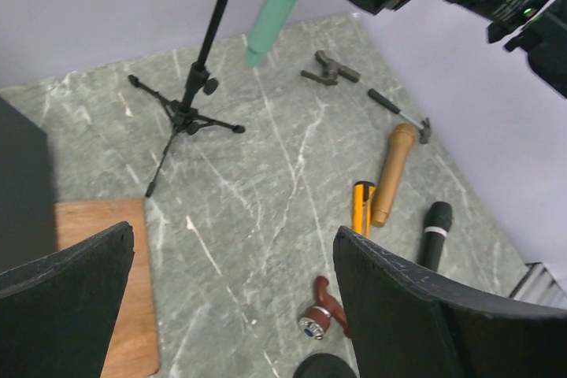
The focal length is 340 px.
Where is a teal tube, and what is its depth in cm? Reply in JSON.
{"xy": [268, 37], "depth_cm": 39.0}
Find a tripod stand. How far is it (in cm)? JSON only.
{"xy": [188, 121], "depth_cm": 47.7}
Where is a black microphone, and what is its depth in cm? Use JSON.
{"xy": [439, 214], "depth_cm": 62.5}
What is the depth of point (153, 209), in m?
0.477
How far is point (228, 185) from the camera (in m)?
0.531
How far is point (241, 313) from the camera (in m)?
0.471
